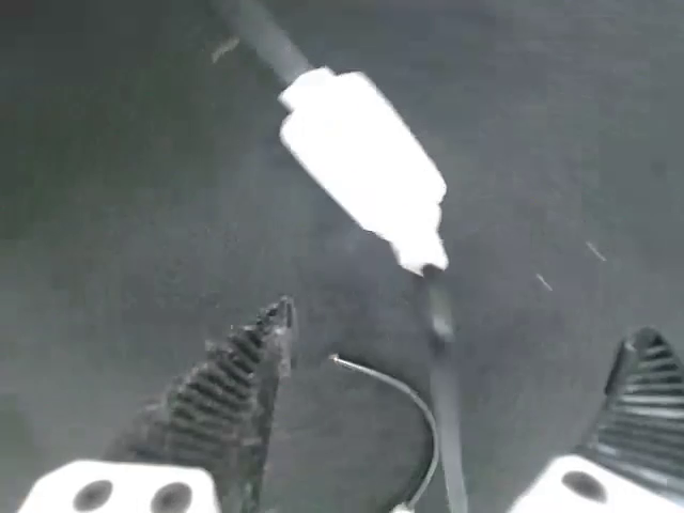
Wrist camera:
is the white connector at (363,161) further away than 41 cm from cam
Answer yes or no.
no
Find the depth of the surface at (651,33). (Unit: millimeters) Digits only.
161
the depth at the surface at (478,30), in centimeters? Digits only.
15.9
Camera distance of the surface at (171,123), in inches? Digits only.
6.8
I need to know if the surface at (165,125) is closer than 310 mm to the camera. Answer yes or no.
yes
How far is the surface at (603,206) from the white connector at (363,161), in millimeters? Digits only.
95
